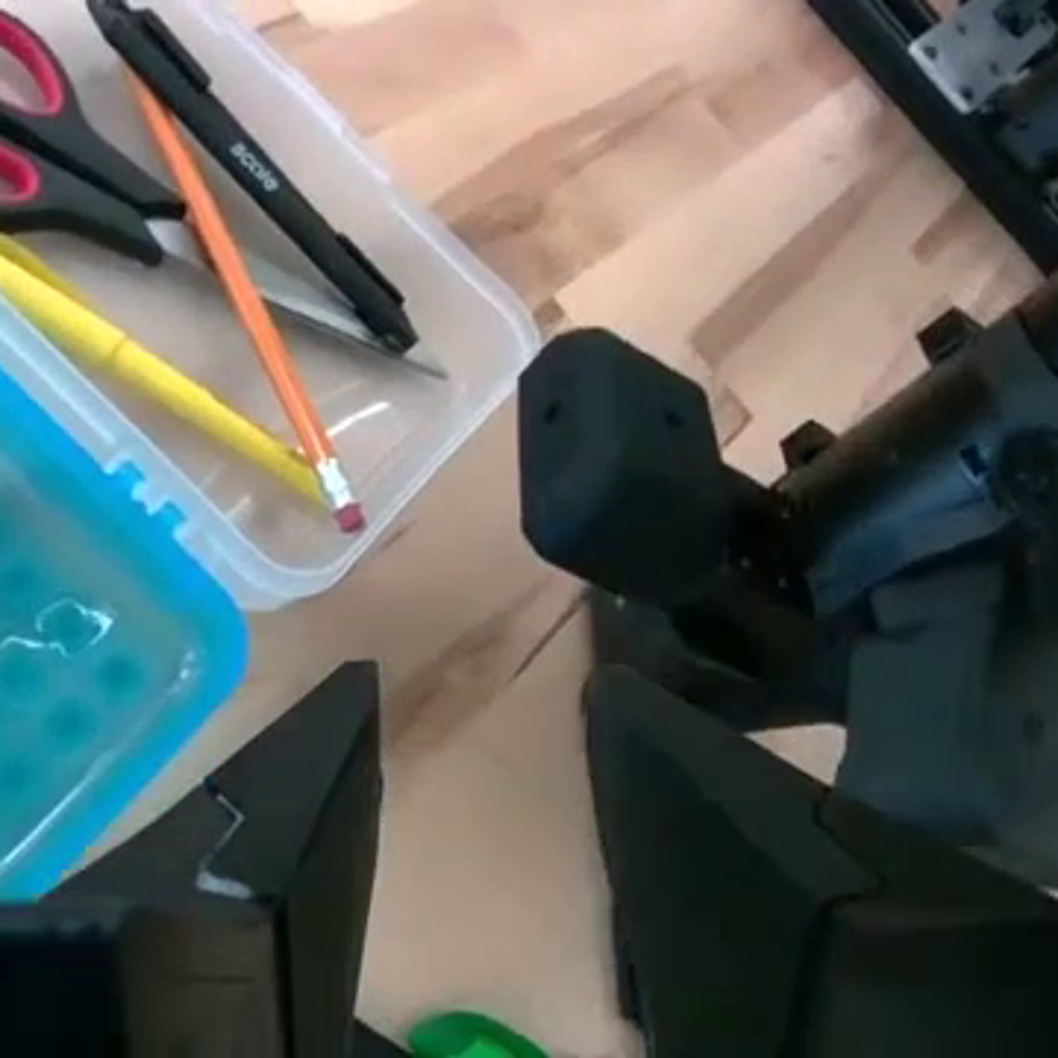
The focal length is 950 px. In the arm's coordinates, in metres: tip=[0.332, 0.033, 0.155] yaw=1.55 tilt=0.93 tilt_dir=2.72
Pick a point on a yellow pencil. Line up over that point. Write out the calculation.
Yellow pencil: at (101, 339)
Where the gripper would land: (138, 882)
Error right in the picture ≈ -0.036 m
Error up in the picture ≈ 0.139 m
Picture right, in the arm's axes = (cos(yaw), sin(yaw)) = (cos(1.55), sin(1.55)) = (0.021, 1.000)
Picture up, in the arm's axes = (-sin(yaw), cos(yaw)) = (-1.000, 0.021)
Move = error right * picture right + error up * picture up = -0.036 * (0.021, 1.000) + 0.139 * (-1.000, 0.021) = (-0.140, -0.033) m
New position = tip + move = (0.332, 0.033) + (-0.140, -0.033) = (0.192, 0.000) m
Distance to move = sqrt((-0.140)^2 + (-0.033)^2) = 0.144 m
Lined up before the move (within 0.02 m)? 0.144 >= 0.02, so no
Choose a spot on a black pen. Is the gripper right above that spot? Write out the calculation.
Black pen: at (245, 145)
Where the gripper would land: (138, 882)
Error right in the picture ≈ -0.005 m (measured in the arm's xy plane; from this camera angle, the point appears right of the landing spot)
Error up in the picture ≈ 0.222 m
Picture right, in the arm's axes = (cos(yaw), sin(yaw)) = (cos(1.55), sin(1.55)) = (0.021, 1.000)
Picture up, in the arm's axes = (-sin(yaw), cos(yaw)) = (-1.000, 0.021)
Move = error right * picture right + error up * picture up = -0.005 * (0.021, 1.000) + 0.222 * (-1.000, 0.021) = (-0.222, 0.000) m
New position = tip + move = (0.332, 0.033) + (-0.222, 0.000) = (0.110, 0.033) m
Distance to move = sqrt((-0.222)^2 + 0.000^2) = 0.222 m
Lined up (within 0.02 m)? 0.222 >= 0.02, so no
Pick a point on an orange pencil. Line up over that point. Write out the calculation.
Orange pencil: at (230, 268)
Where the gripper would land: (138, 882)
Error right in the picture ≈ -0.002 m
Error up in the picture ≈ 0.178 m
Picture right, in the arm's axes = (cos(yaw), sin(yaw)) = (cos(1.55), sin(1.55)) = (0.021, 1.000)
Picture up, in the arm's axes = (-sin(yaw), cos(yaw)) = (-1.000, 0.021)
Move = error right * picture right + error up * picture up = -0.002 * (0.021, 1.000) + 0.178 * (-1.000, 0.021) = (-0.178, 0.002) m
New position = tip + move = (0.332, 0.033) + (-0.178, 0.002) = (0.154, 0.035) m
Distance to move = sqrt((-0.178)^2 + 0.002^2) = 0.178 m
Lined up before the move (within 0.02 m)? 0.178 >= 0.02, so no
